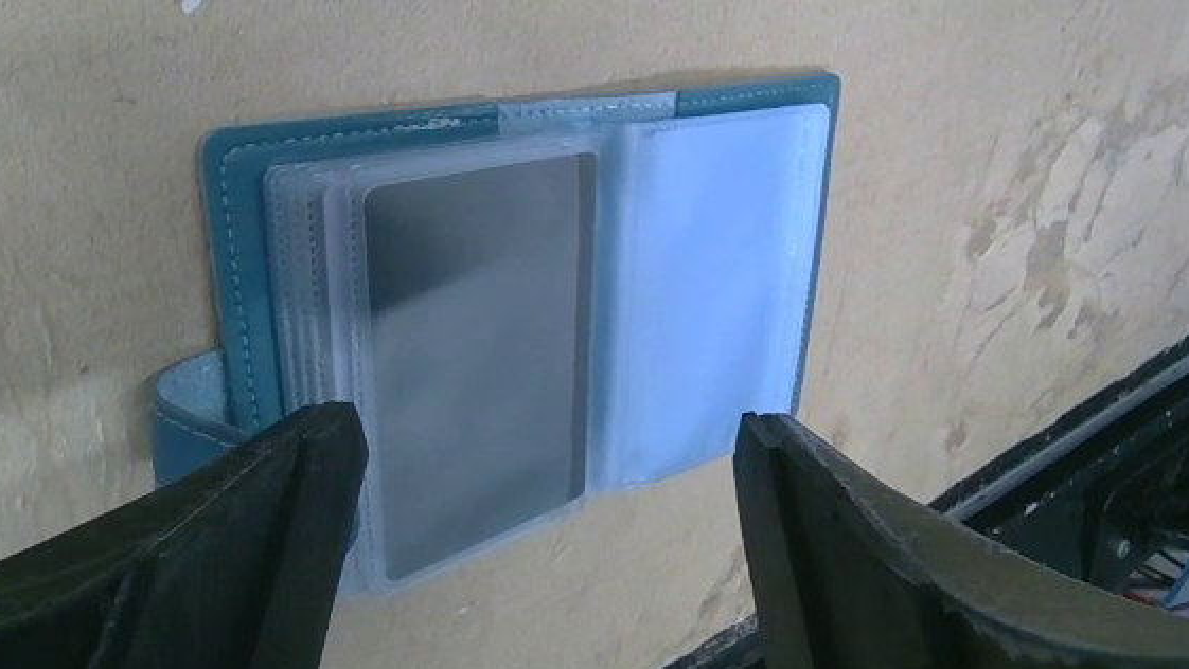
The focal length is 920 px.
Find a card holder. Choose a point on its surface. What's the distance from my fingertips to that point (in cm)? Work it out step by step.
Where the fingertips would meet: at (547, 426), depth: about 14.8 cm
Card holder: at (533, 272), depth: about 19.0 cm
Ahead = object depth - fingertip depth = 19.0 - 14.8 = 4.2 cm
Right of the fingertips: about -0.5 cm
Down from the fingertips: about -2.5 cm
Total distance = sqrt(ahead^2 + right^2 + down^2) = sqrt(4.2^2 + (-0.5)^2 + (-2.5)^2) = 4.9 cm
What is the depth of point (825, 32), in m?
0.235
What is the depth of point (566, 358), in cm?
20.4
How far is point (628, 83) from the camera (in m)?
0.205
